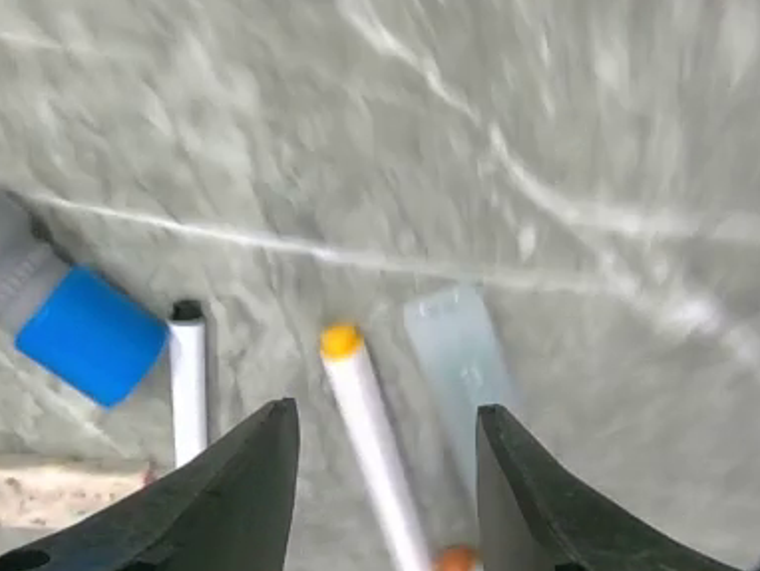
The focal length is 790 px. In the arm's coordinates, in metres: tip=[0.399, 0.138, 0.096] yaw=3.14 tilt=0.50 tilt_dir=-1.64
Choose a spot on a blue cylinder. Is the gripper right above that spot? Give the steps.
Blue cylinder: at (88, 335)
Where the gripper would land: (384, 283)
Gap right in the picture ≈ -0.075 m
Gap up in the picture ≈ -0.004 m
Picture right, in the arm's axes = (cos(yaw), sin(yaw)) = (cos(3.14), sin(3.14)) = (-1.000, 0.002)
Picture up, in the arm's axes = (-sin(yaw), cos(yaw)) = (-0.002, -1.000)
Move = gap right × picture right + gap up × picture up = -0.075 × (-1.000, 0.002) + (-0.004) × (-0.002, -1.000) = (0.075, 0.004) m
Goal = tip + move = (0.399, 0.138) + (0.075, 0.004) = (0.474, 0.142) m
Length of the move = √(0.075² + 0.004²) = 0.075 m
Lined up (within 0.02 m)? 0.075 ≥ 0.02, so no
